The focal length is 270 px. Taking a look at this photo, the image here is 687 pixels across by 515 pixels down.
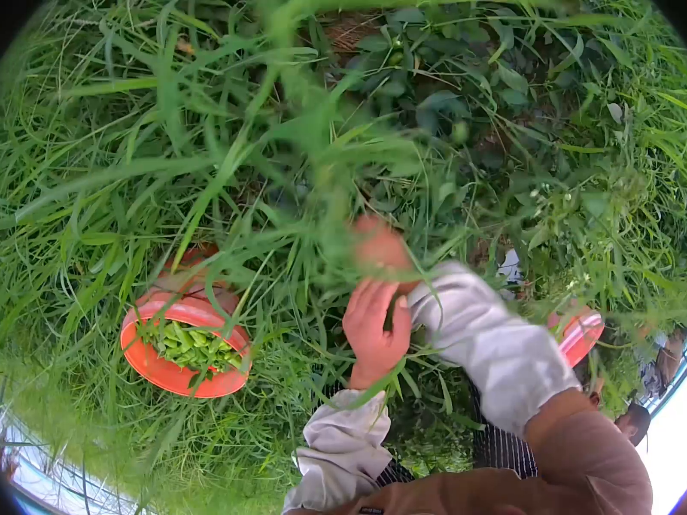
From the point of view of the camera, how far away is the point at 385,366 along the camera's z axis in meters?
0.315

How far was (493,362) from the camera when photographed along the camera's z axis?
24.3 centimetres

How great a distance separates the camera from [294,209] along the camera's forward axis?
41.9cm

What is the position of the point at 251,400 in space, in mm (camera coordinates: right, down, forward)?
(-378, 579, 915)

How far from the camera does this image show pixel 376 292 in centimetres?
29.6

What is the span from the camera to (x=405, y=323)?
30.5cm

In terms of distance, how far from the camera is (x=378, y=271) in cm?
32.2

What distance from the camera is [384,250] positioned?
398 mm

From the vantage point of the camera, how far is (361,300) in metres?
0.308

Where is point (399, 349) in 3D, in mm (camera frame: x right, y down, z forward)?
(68, 113, 307)

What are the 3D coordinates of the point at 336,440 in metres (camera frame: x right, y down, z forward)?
(-0.010, 0.252, 0.302)

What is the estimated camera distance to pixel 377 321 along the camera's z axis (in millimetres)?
285
